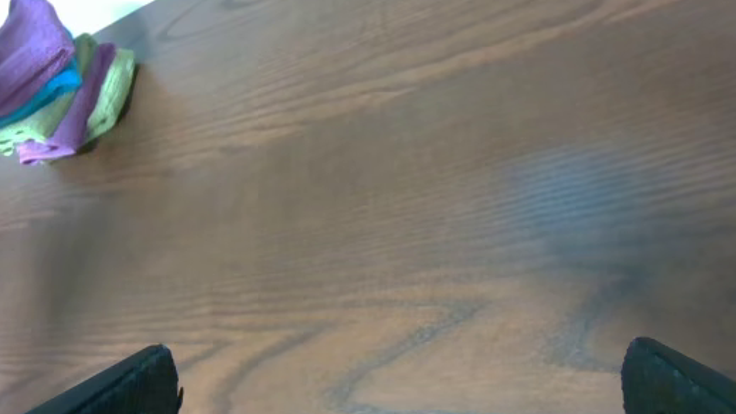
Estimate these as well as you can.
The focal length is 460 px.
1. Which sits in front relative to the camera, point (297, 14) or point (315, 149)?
Point (315, 149).
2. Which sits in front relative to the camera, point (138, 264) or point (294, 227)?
Point (294, 227).
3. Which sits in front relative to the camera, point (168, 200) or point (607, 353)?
Point (607, 353).
